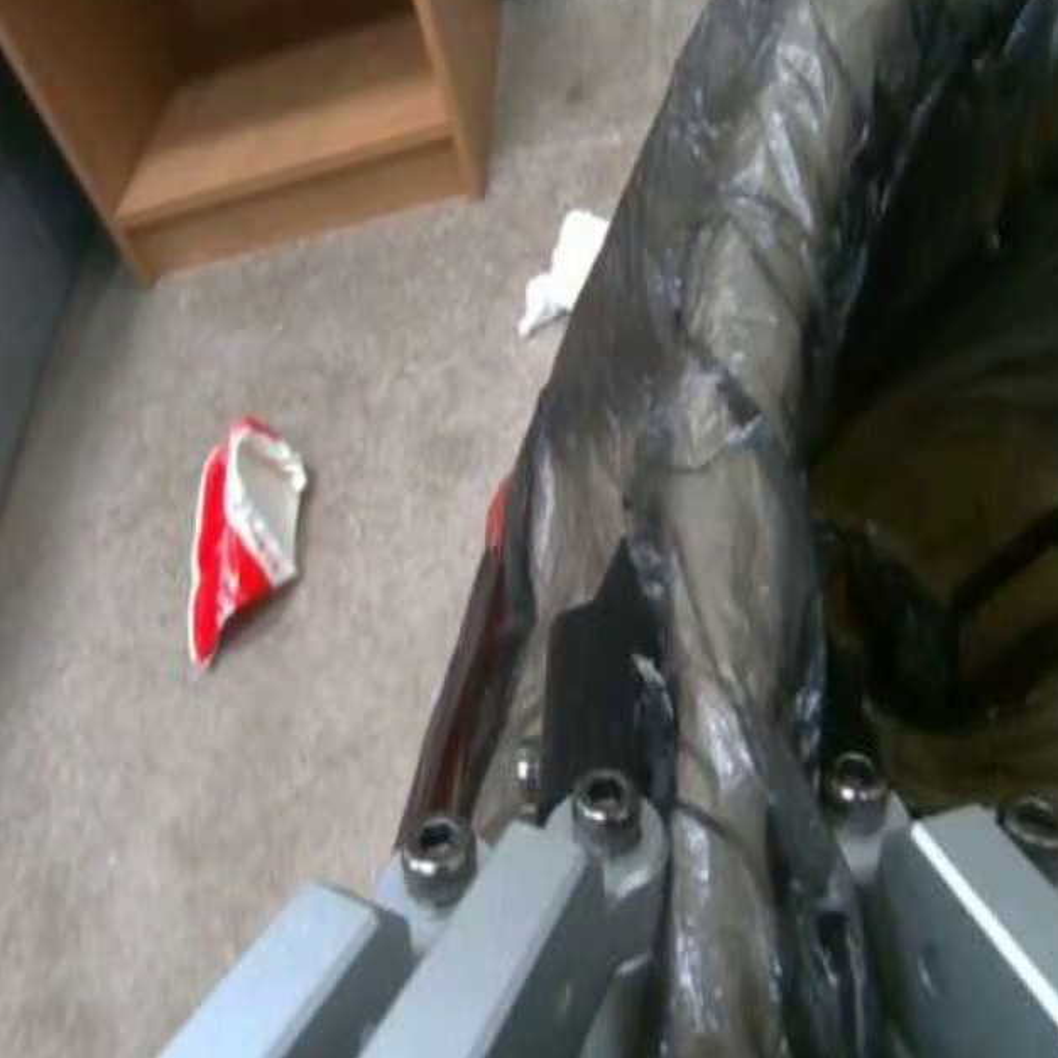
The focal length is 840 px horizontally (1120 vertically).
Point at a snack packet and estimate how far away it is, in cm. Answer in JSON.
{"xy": [242, 534], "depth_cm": 63.4}
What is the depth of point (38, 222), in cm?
89.3
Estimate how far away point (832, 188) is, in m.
0.122
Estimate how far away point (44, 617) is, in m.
0.730
